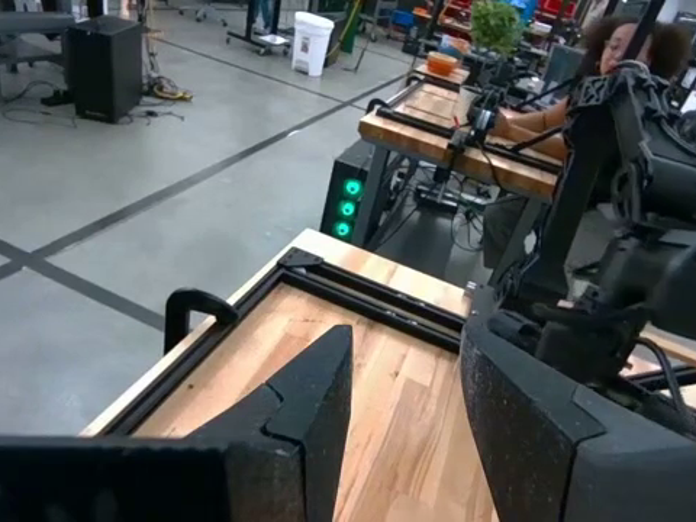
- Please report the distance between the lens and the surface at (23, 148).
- The surface at (23, 148) sits about 2758 mm away.
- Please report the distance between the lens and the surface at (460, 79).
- The surface at (460, 79) sits about 1871 mm away.
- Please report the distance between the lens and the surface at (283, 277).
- The surface at (283, 277) sits about 769 mm away.
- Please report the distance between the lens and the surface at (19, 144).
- The surface at (19, 144) sits about 2793 mm away.
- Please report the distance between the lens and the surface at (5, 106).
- The surface at (5, 106) sits about 3167 mm away.
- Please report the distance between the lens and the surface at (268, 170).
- The surface at (268, 170) sits about 3230 mm away.
